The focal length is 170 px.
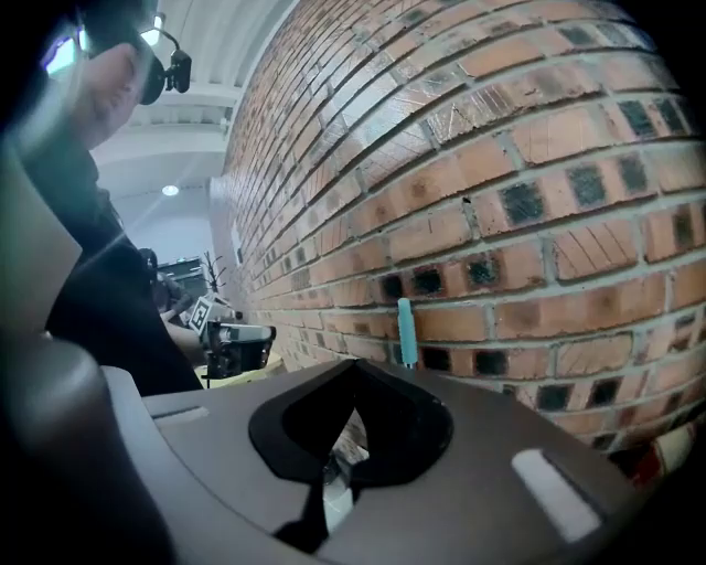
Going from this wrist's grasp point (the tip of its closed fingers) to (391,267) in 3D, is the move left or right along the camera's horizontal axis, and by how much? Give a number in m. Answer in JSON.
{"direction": "right", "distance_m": 0.062}

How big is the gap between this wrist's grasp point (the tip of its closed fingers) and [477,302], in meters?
0.170

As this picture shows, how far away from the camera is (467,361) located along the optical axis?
0.629 feet

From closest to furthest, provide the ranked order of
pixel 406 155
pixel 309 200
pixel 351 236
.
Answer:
pixel 406 155, pixel 351 236, pixel 309 200

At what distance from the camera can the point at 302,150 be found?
0.330 m

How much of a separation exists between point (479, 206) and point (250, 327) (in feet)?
1.238

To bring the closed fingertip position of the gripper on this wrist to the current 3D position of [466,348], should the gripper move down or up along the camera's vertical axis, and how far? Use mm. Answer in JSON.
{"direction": "down", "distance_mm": 39}

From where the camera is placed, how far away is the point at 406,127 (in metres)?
0.175

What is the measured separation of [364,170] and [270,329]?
308 mm

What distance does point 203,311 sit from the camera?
0.833ft

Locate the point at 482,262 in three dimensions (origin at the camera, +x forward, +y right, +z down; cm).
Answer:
(16.2, 14.5, -2.0)

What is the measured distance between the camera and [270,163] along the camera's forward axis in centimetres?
45.7

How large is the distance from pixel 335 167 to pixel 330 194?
5.3 centimetres

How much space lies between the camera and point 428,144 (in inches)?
6.49

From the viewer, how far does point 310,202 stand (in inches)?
13.79

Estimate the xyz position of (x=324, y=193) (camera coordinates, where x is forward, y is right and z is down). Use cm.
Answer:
(31.2, -6.0, -17.4)

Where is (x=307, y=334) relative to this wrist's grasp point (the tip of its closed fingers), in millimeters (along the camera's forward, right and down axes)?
(416, -149, 130)

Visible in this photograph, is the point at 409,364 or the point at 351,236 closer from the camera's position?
the point at 409,364

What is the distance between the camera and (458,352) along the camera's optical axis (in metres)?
0.199

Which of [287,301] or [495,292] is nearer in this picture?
[495,292]

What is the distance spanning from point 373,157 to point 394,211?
9.5 cm

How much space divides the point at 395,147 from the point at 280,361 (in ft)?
3.453

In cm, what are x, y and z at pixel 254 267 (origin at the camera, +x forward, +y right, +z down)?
(81.4, -53.9, -6.4)

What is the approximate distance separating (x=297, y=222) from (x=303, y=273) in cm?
13.6

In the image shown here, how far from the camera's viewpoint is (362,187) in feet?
0.817

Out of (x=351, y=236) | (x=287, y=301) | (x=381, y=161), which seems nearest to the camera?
(x=381, y=161)

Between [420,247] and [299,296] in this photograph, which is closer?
[420,247]
